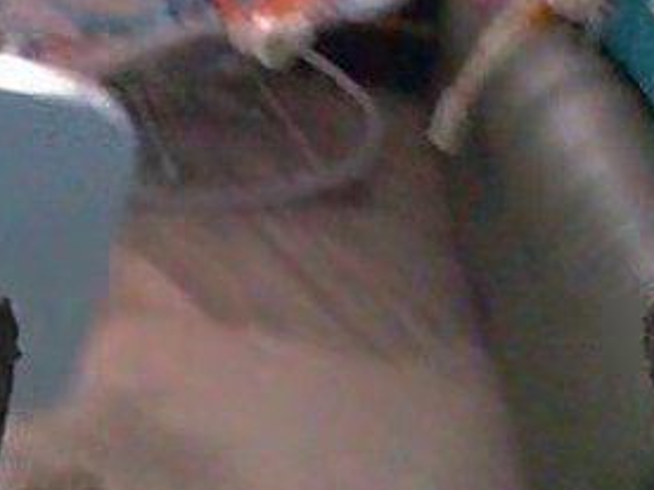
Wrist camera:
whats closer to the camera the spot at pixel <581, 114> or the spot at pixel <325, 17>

The spot at pixel <581, 114>.

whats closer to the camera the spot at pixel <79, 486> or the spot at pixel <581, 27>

The spot at pixel <79, 486>.

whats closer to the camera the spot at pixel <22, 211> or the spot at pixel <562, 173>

The spot at pixel <22, 211>.

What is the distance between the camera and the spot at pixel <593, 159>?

102.4 cm.

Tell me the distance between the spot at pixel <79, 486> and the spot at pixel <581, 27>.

83.9 cm.

